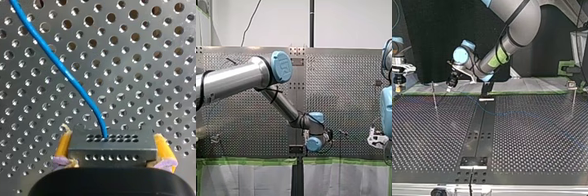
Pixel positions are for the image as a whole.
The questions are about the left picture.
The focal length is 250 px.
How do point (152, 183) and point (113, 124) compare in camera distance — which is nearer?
point (152, 183)

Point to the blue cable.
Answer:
(58, 64)

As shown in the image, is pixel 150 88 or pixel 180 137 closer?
pixel 150 88

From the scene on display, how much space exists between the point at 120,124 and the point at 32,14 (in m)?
0.143

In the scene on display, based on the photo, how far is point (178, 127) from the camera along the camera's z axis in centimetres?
27.8

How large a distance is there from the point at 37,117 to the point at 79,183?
0.204m

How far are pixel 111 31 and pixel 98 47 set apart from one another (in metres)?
0.019

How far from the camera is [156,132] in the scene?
0.281 m

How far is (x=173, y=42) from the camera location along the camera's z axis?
232 mm

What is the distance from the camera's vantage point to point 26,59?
241 millimetres

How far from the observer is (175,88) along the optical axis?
25.8 cm

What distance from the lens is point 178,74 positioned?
0.248 metres

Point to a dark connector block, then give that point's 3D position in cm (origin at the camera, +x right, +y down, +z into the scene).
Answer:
(111, 146), at (0.6, 2.3, 11.4)

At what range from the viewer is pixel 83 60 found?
0.241 m

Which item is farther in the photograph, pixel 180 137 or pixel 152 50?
pixel 180 137

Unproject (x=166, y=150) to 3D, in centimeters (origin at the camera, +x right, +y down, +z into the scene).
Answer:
(3.4, 2.6, 11.9)

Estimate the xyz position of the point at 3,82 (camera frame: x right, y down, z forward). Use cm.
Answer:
(-9.5, -1.5, 25.4)

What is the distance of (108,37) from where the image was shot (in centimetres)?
23.0

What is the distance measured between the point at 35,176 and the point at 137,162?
23.5cm
